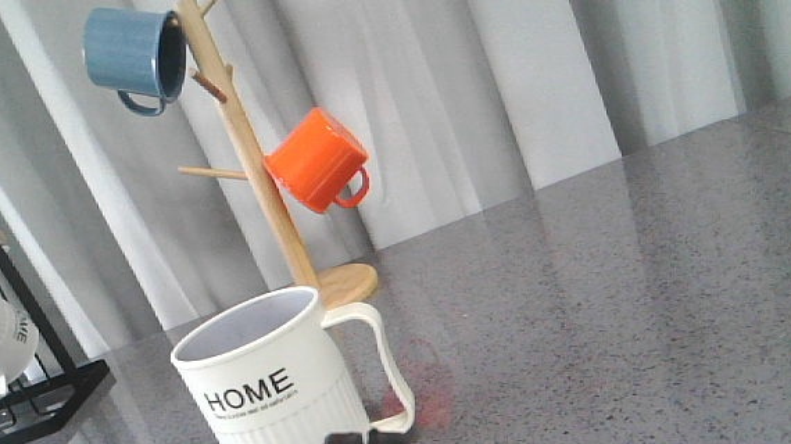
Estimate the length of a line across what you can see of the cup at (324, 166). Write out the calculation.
Physical size ≈ 7.6 cm
Opposite edges: (295, 197), (354, 136)
Size in pixels = √((354 − 295)² + (197 − 136)²) = 85 px
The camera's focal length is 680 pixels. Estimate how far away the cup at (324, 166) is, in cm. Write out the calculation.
Distance from the camera = focal length × physical size ÷ size in pixels = 680 × 7.6 ÷ 85 = 60.8 cm
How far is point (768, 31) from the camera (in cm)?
67.1
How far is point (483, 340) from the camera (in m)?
0.455
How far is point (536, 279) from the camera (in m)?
0.514
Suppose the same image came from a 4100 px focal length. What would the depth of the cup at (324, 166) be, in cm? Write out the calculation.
Distance from the camera = focal length × physical size ÷ size in pixels = 4100 × 7.6 ÷ 85 = 366.6 cm
